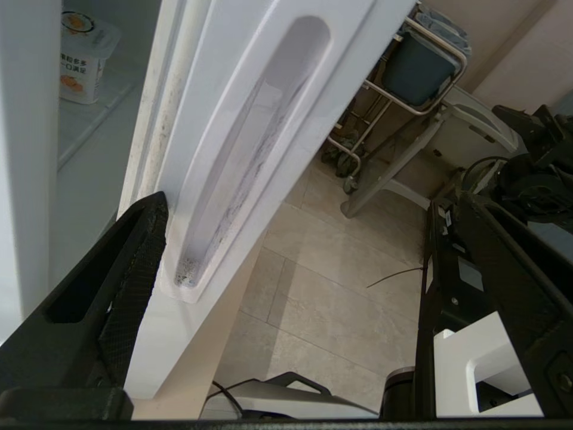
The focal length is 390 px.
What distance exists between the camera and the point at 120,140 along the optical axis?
0.389m

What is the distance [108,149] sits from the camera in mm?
374

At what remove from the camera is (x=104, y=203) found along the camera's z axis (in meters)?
0.337

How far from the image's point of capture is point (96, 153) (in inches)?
14.33

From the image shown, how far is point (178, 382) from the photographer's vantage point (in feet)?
1.043

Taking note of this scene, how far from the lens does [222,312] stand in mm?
391
